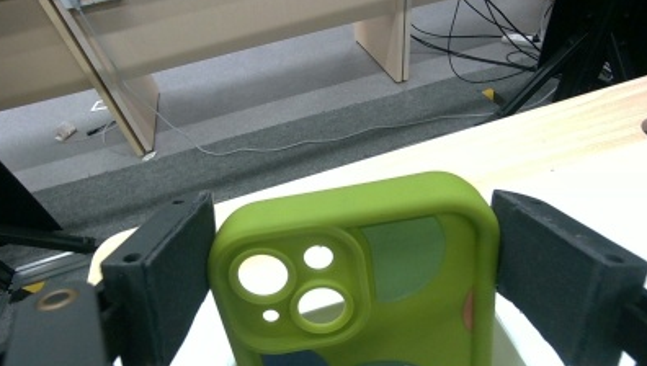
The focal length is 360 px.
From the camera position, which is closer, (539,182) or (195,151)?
(539,182)

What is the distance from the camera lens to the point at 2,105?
1.200m

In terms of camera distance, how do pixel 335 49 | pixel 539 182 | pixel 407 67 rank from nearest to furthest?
pixel 539 182, pixel 407 67, pixel 335 49

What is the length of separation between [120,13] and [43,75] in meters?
0.341

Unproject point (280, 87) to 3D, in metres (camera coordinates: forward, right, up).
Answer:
(1.792, -0.219, 0.482)

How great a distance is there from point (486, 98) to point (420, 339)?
1597mm

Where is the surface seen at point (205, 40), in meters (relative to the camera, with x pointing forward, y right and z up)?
(1.310, -0.439, 0.530)

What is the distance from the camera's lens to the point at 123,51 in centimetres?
123.0

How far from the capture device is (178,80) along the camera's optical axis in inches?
78.34

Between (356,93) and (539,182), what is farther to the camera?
(356,93)

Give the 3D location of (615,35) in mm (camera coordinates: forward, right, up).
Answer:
(1111, 913, 463)

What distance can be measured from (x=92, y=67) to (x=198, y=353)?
4.328 ft

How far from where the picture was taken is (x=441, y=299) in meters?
0.092

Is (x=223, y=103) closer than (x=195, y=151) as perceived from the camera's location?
No

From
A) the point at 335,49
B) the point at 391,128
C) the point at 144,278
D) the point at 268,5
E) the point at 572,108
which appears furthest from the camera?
the point at 335,49

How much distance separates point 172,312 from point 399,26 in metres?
1.623

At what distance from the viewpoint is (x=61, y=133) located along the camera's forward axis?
5.540 feet

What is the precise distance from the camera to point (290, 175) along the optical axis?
1.329m

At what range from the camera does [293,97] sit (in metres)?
1.707

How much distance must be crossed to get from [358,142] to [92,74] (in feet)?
3.225

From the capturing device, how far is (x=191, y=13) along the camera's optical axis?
4.050 ft

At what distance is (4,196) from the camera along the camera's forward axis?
1.026m
